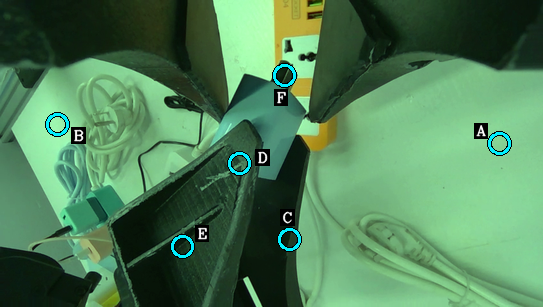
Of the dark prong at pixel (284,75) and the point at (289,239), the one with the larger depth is the point at (289,239).
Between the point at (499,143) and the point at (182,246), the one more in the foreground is the point at (182,246).
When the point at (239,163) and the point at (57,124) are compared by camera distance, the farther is the point at (57,124).
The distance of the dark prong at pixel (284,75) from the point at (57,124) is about fifty-two centimetres.
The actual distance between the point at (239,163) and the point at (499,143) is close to twenty-one centimetres.
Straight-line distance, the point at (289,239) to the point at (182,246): six centimetres.
